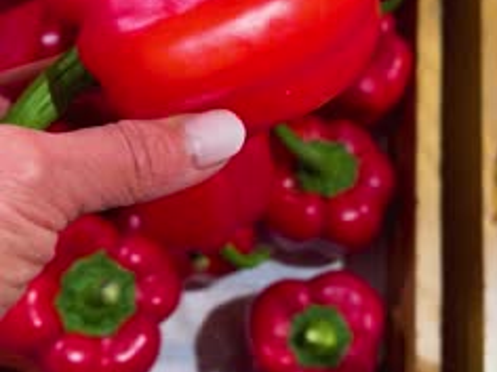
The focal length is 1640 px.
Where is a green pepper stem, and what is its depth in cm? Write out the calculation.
Pixel: (95, 297)
Edge pixels: (76, 331), (114, 261)
Size in the image = √((114 − 76)² + (331 − 261)²) = 80 px
Physical size ≈ 3.7 cm
Distance = focal length × physical size ÷ size in the image = 1640 × 3.7 ÷ 80 = 75.8 cm
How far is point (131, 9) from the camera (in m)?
0.590
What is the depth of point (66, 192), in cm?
56.3
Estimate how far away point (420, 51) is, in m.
0.823
